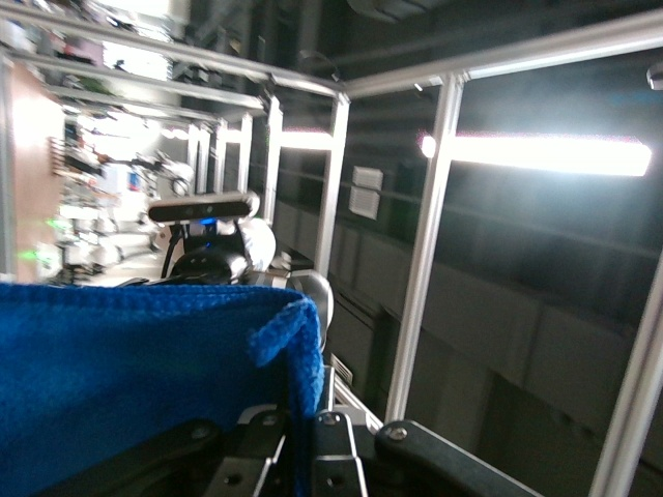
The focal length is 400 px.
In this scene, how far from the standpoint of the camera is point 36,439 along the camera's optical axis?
0.443ft

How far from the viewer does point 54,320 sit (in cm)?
13.9

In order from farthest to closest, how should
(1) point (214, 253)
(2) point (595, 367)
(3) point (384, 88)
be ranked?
(2) point (595, 367) → (3) point (384, 88) → (1) point (214, 253)

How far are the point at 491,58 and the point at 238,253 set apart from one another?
2.940ft

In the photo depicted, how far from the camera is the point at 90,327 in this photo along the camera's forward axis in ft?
0.46

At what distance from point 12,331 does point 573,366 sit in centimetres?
257.7

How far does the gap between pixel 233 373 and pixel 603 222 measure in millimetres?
2561

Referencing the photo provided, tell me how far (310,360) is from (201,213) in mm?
254

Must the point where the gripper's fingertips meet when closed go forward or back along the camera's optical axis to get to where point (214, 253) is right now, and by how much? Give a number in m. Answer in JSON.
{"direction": "forward", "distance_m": 0.163}

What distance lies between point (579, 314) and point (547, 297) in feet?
0.75

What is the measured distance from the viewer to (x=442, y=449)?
0.335ft

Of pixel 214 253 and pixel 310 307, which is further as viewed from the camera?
pixel 214 253

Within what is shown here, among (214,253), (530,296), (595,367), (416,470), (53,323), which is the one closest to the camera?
(416,470)

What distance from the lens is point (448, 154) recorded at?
42.26 inches

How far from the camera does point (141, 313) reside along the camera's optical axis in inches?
5.69

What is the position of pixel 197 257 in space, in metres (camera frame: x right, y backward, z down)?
(-0.110, -0.320, 0.003)

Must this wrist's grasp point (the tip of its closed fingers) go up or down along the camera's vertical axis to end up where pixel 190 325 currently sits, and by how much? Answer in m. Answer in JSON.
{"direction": "up", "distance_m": 0.035}

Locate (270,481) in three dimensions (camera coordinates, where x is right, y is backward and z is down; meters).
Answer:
(-0.015, -0.092, 0.053)

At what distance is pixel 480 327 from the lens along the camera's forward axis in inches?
106.43

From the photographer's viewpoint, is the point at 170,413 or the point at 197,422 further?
the point at 170,413

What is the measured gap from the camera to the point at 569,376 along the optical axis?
221.8cm

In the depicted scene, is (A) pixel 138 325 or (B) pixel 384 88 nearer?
(A) pixel 138 325

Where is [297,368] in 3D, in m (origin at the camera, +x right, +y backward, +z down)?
(-0.012, -0.133, 0.038)

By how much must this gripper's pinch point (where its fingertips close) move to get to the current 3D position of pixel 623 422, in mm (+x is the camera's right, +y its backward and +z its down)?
(509, -525, 232)

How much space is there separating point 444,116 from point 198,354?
1.04m

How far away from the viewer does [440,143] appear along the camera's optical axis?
1062mm

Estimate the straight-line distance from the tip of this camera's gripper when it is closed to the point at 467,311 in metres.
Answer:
2.81
